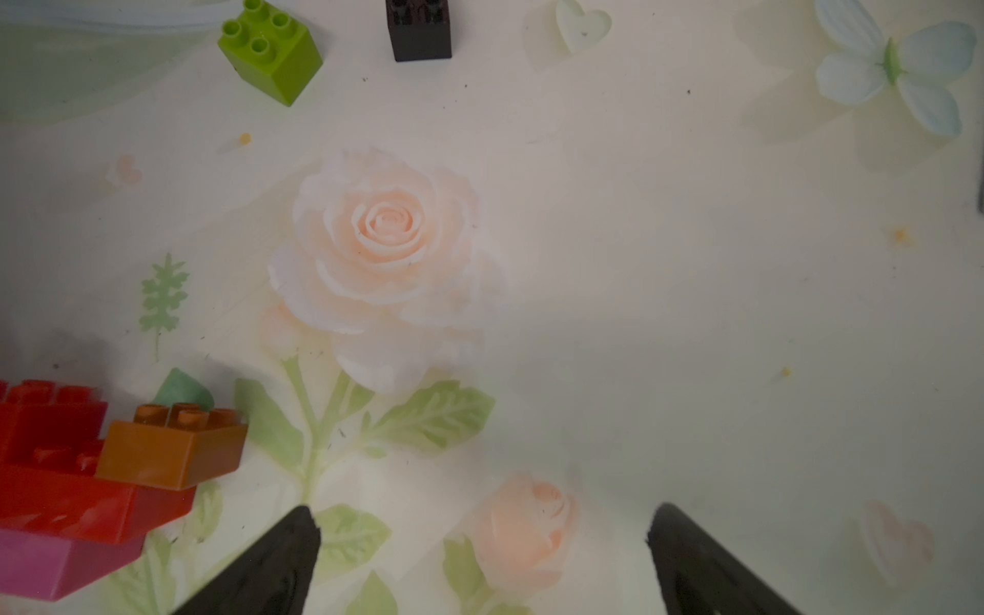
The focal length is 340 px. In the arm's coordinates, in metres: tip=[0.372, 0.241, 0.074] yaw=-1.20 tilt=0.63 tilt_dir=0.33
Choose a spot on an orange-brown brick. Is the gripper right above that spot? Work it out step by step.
Orange-brown brick: pixel (170, 453)
Where the gripper would land: (481, 463)
Error right in the image ≈ -0.118 m
Error up in the image ≈ 0.009 m
Image right, in the arm's axes = (cos(yaw), sin(yaw)) = (cos(-1.20), sin(-1.20)) = (0.362, -0.932)
Image up, in the arm's axes = (-sin(yaw), cos(yaw)) = (0.932, 0.362)
Move = error right × image right + error up × image up = -0.118 × (0.362, -0.932) + 0.009 × (0.932, 0.362) = (-0.034, 0.113) m
New position = tip + move = (0.372, 0.241) + (-0.034, 0.113) = (0.338, 0.354) m
Distance to move = √((-0.034)² + 0.113²) = 0.118 m
Lined up (within 0.02 m)? 0.118 ≥ 0.02, so no
